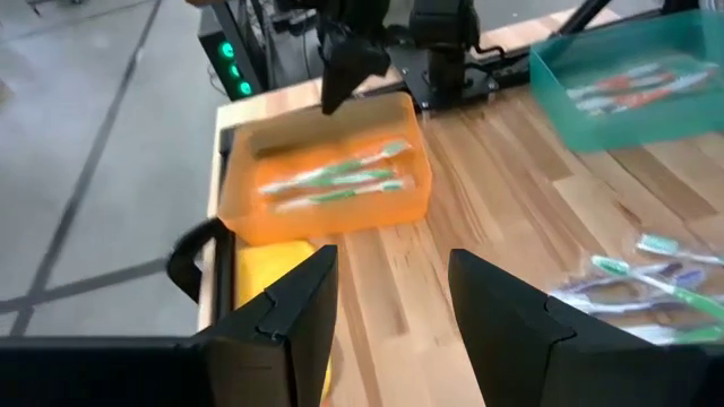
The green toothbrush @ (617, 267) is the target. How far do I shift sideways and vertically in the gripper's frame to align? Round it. 25 centimeters to the right, 13 centimeters down
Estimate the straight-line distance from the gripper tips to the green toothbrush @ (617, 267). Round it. approximately 37 centimeters
